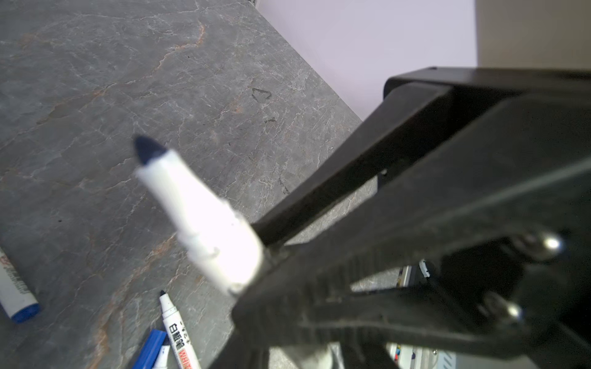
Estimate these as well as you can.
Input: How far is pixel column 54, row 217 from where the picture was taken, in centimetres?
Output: The depth is 19.4 centimetres.
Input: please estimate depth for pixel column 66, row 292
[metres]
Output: 0.177 metres, roughly.
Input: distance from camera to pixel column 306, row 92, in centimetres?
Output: Roughly 50.2 centimetres from the viewpoint.
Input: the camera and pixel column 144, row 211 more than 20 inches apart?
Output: No.
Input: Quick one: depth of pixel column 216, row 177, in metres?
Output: 0.290 metres.
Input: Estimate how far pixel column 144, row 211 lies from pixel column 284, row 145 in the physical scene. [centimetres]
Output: It comes to 23.0 centimetres.
